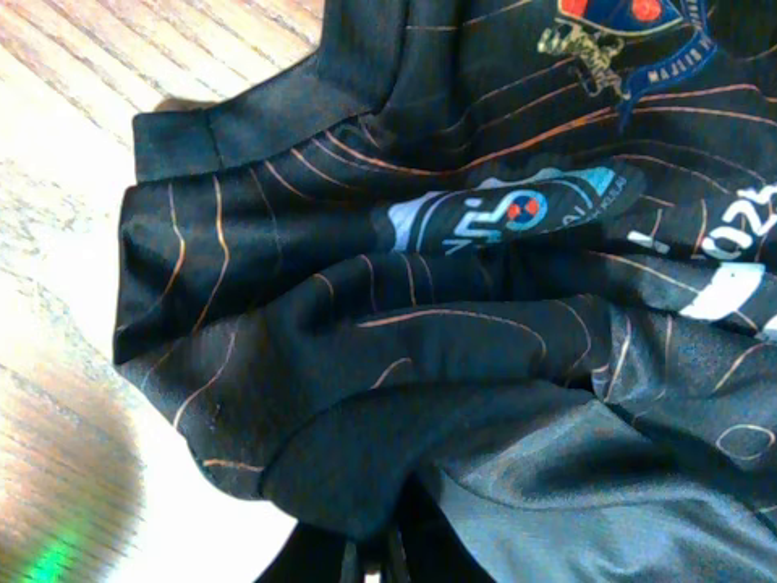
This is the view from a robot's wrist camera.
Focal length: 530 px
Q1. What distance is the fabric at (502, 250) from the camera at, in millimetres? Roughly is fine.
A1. 128 millimetres

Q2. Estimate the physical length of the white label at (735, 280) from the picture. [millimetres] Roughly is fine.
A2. 17 millimetres

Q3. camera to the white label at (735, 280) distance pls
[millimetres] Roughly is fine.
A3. 127 millimetres

